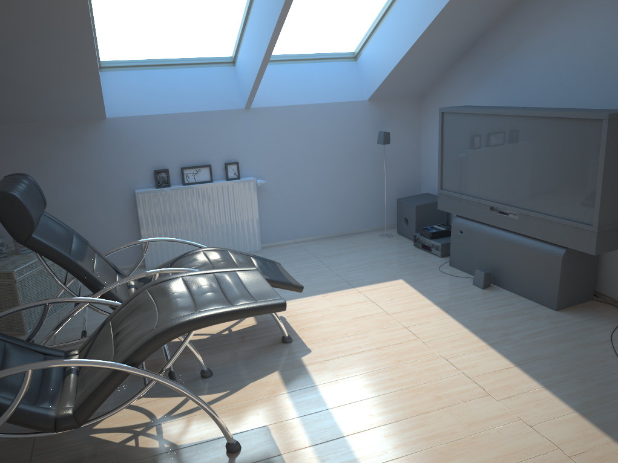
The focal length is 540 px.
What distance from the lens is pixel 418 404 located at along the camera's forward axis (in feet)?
9.68

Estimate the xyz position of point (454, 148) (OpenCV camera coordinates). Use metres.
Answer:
(1.30, -0.74, 4.79)

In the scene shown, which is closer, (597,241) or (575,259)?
(597,241)

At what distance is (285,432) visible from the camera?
9.09 feet

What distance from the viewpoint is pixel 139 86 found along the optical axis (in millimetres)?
5215

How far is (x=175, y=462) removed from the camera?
2.60 meters

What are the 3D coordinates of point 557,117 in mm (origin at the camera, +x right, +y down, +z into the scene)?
(1746, -801, 3765)

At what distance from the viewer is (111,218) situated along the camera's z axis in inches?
207

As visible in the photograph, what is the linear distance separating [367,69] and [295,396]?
154 inches

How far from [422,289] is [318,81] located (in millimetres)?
2612

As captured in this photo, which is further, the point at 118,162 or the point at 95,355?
the point at 118,162

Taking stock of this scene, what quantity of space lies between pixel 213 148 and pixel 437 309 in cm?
276

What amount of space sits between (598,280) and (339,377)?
231cm

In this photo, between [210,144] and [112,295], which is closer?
[112,295]

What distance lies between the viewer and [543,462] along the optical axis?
2462mm

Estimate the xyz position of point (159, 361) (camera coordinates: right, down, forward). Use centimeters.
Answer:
(-99, 86, 356)

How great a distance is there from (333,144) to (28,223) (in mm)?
3530

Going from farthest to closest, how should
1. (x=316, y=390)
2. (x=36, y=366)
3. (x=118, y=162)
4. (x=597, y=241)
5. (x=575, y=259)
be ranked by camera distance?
(x=118, y=162), (x=575, y=259), (x=597, y=241), (x=316, y=390), (x=36, y=366)

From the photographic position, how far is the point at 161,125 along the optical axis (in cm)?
522

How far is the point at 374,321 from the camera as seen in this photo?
3970 mm

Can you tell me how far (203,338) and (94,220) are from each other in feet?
6.87

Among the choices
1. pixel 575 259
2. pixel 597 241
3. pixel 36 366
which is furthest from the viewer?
pixel 575 259

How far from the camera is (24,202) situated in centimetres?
300
